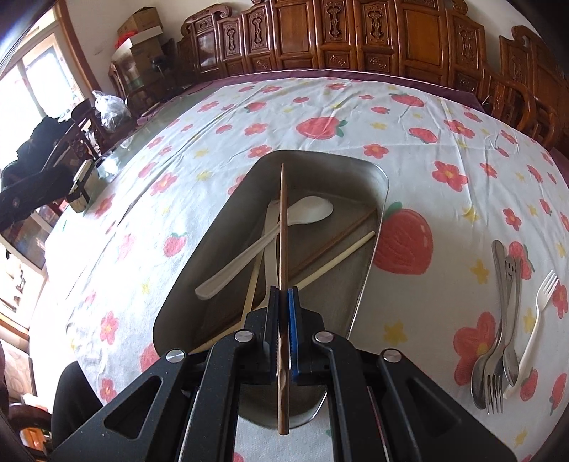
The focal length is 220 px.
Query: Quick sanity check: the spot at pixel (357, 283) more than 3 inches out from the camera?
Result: Yes
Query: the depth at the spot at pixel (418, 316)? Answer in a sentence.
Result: The depth at the spot at pixel (418, 316) is 5.7 inches.
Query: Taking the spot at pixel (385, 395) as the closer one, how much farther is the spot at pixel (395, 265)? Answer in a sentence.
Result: With the spot at pixel (385, 395) set to zero depth, the spot at pixel (395, 265) sits at 4.7 inches.
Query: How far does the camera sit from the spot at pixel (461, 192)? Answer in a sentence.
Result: The distance from the camera to the spot at pixel (461, 192) comes out to 7.8 inches.
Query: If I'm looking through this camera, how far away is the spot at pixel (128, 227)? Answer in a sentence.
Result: The spot at pixel (128, 227) has a depth from the camera of 11.0 inches.
